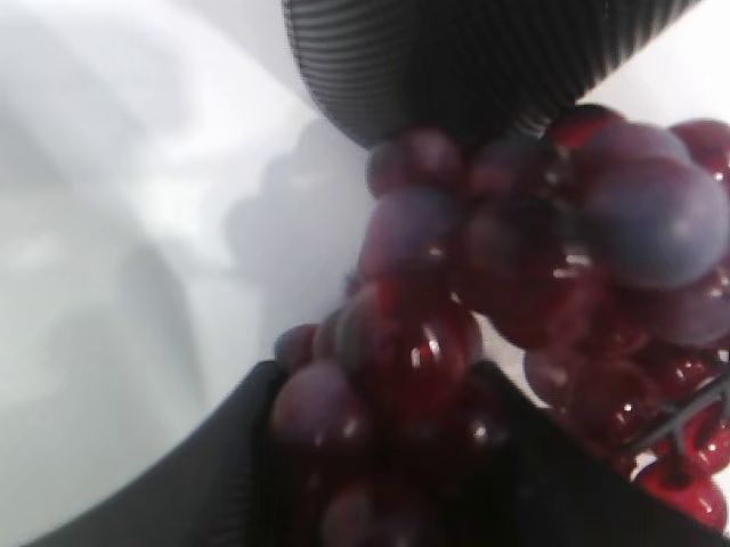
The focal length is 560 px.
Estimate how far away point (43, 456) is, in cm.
13.6
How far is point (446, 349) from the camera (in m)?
0.089
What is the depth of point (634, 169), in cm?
8.1
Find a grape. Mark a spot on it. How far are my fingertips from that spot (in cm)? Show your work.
Where the fingertips would meet: at (375, 402), depth ≈ 12.0 cm
Grape: at (655, 213), depth ≈ 7.7 cm
Ahead = object depth − fingertip depth = 7.7 − 12.0 = -4.3 cm
Right of the fingertips ≈ 3.7 cm
Down from the fingertips ≈ -3.7 cm
Distance = √(ahead² + right² + down²) = √((-4.3)² + 3.7² + (-3.7)²) = 6.8 cm
